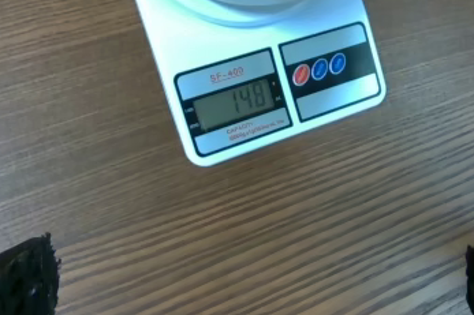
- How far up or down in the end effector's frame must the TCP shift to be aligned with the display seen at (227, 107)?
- 5.4 cm down.
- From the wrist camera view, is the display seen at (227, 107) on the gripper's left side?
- Yes.
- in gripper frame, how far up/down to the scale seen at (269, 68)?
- 3.5 cm down.
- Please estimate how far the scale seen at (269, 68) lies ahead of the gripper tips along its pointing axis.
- 20.8 cm.
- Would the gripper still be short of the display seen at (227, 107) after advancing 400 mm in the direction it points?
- No.
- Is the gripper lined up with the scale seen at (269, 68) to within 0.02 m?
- No.
